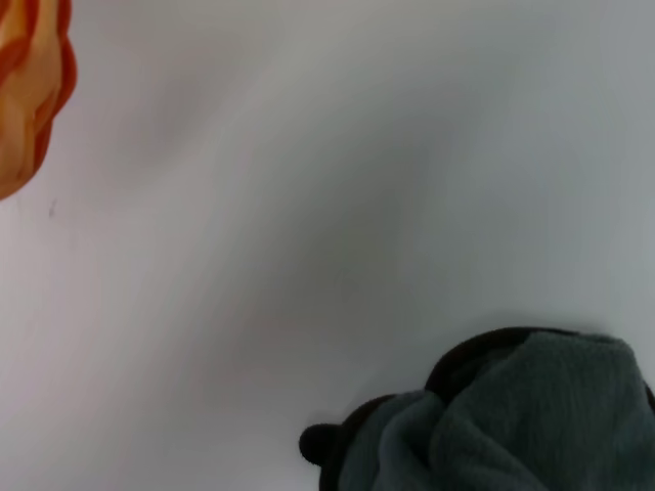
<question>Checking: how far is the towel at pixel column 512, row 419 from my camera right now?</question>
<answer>Around 8.4 inches</answer>
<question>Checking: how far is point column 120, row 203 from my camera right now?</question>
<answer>Around 10.9 inches</answer>
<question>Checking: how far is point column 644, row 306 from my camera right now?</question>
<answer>Around 10.6 inches</answer>
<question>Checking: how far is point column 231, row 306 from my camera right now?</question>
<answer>Around 10.7 inches</answer>
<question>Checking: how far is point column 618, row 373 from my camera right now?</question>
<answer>Around 9.0 inches</answer>
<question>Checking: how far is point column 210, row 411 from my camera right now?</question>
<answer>Around 10.5 inches</answer>
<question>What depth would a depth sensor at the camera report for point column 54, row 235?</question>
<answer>Around 10.8 inches</answer>
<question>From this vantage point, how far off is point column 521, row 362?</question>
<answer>Around 8.8 inches</answer>
